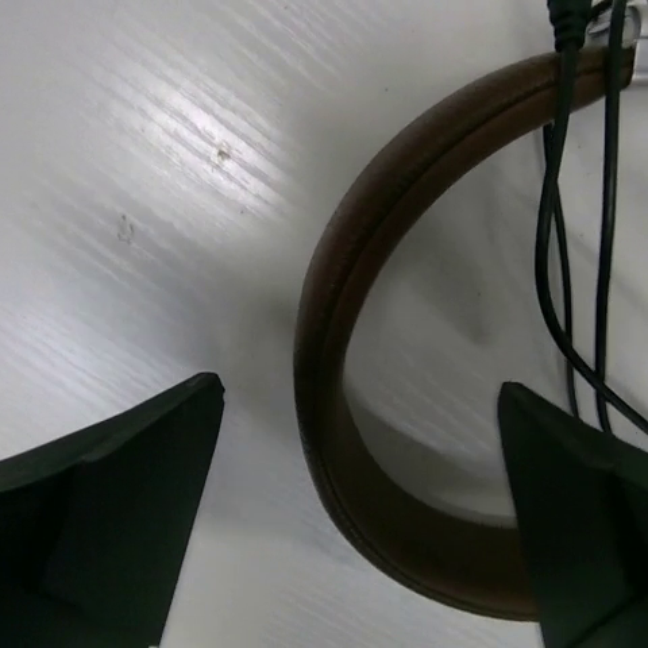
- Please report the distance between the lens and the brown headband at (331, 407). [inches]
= 4.8
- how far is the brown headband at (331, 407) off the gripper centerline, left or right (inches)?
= 0.2 left
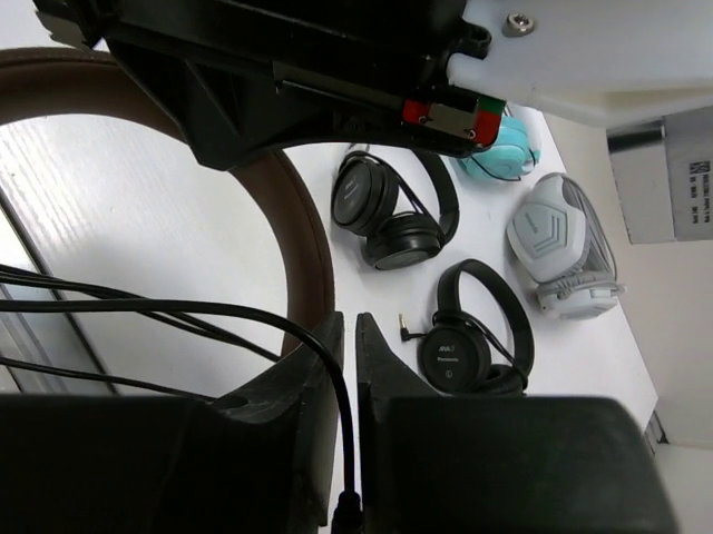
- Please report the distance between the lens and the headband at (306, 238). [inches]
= 6.6
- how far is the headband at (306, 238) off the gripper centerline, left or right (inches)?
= 0.7 left
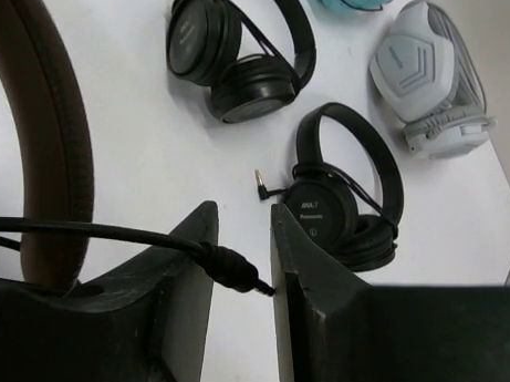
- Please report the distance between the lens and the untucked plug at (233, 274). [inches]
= 4.7
